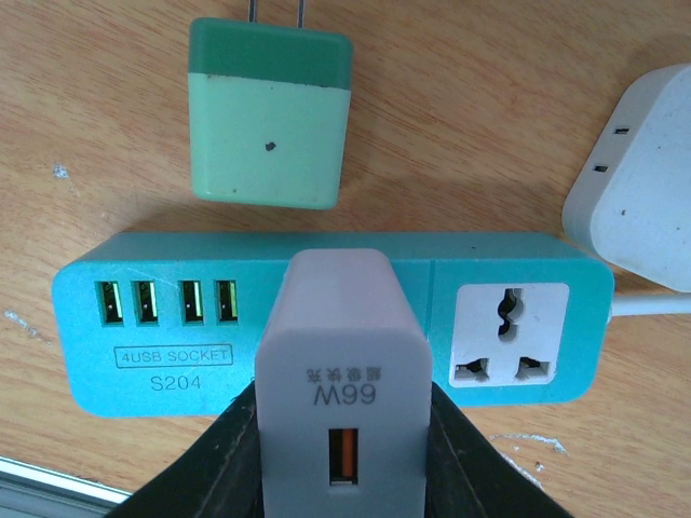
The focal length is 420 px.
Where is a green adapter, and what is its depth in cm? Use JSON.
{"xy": [270, 86], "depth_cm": 10.4}
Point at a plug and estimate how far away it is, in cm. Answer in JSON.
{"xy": [343, 360], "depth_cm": 6.6}
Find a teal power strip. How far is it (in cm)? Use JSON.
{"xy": [162, 313], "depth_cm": 11.5}
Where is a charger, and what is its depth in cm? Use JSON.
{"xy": [627, 209], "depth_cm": 13.1}
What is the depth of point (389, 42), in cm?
12.7
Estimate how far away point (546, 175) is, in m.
0.143
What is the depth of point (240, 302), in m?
0.116
